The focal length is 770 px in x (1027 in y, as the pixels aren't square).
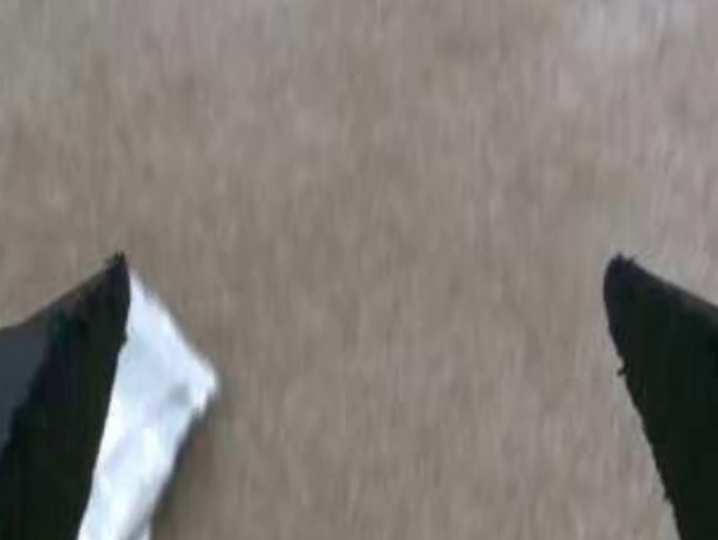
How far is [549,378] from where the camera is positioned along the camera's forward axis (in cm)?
29.4

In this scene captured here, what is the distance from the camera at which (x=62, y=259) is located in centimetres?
31.6

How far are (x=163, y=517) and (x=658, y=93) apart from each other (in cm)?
28.2

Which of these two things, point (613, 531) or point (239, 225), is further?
point (239, 225)

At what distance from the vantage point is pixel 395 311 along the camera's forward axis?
0.308 m

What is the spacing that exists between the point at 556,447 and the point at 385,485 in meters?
0.063

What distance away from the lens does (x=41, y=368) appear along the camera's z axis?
10.1 centimetres

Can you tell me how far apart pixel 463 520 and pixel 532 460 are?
3.2 cm

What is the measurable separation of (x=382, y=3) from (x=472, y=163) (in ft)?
0.342

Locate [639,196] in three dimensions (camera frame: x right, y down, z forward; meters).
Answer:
(0.124, -0.024, 0.348)

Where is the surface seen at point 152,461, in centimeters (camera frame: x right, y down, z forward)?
(-6.9, 4.8, 24.7)

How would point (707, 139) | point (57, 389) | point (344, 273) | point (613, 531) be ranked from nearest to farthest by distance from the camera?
point (57, 389), point (613, 531), point (344, 273), point (707, 139)

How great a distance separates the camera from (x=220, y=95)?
14.80 inches

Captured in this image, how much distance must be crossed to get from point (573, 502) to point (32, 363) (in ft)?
0.686

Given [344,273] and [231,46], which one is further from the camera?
[231,46]

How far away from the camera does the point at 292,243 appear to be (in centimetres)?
32.6

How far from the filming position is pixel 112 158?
350 mm

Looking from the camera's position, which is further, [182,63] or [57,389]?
[182,63]

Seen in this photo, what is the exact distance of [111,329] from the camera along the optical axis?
12.7 centimetres

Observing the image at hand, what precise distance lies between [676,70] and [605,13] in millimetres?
47

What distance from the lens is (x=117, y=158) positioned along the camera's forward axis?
1.149 feet

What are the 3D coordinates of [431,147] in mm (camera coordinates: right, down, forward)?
(33, -43, 361)

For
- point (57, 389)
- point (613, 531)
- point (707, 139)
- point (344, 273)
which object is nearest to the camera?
point (57, 389)
